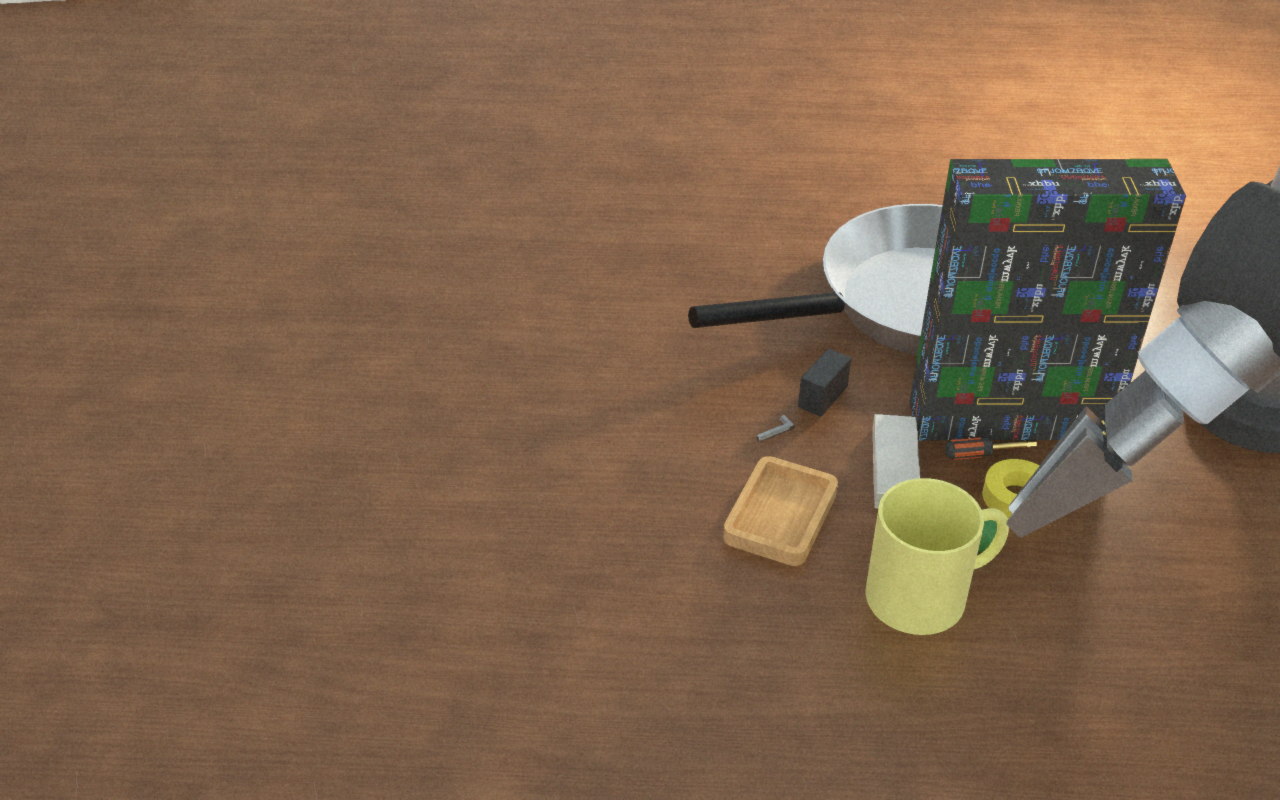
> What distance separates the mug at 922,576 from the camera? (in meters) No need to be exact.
1.2
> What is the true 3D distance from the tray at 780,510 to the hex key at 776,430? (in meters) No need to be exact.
0.1
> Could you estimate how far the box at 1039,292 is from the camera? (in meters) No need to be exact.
1.3
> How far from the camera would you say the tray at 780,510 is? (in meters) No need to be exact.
1.4
